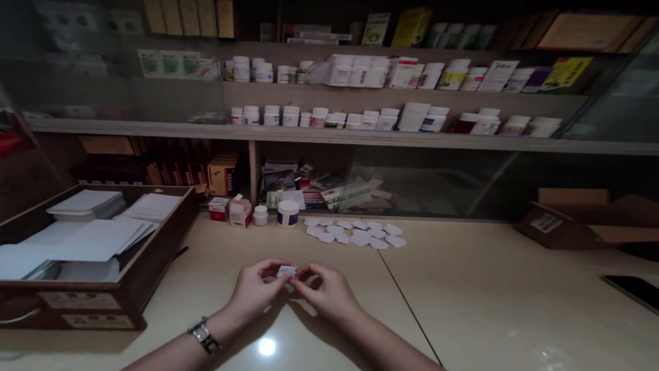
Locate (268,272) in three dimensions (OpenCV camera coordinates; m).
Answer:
(-0.104, 0.198, 0.387)

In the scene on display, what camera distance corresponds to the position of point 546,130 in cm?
62.4

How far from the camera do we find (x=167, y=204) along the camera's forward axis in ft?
1.63

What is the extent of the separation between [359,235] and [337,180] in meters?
0.24

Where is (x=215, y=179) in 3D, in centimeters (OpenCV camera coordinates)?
(-34.2, -2.2, 63.1)

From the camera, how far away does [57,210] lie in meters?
0.38

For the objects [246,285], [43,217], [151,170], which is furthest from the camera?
[151,170]

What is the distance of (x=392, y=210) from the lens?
725mm

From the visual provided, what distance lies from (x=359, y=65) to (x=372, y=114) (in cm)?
13.4

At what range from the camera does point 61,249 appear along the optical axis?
313 millimetres

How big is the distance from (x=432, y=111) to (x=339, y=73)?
23.2 centimetres

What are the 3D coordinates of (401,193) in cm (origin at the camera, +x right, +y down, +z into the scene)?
(23.0, 3.4, 83.5)

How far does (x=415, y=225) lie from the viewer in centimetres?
68.7

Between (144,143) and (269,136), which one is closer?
(269,136)

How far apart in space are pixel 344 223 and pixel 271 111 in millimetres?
421

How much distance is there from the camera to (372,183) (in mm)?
761

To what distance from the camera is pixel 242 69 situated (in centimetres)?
45.3

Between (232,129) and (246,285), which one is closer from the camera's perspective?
(246,285)

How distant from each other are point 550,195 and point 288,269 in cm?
72.2

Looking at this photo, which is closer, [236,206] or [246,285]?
[246,285]

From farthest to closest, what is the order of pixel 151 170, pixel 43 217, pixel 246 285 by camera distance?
pixel 151 170 → pixel 43 217 → pixel 246 285

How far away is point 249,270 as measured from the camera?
1.135ft

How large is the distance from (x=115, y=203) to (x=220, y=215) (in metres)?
0.26
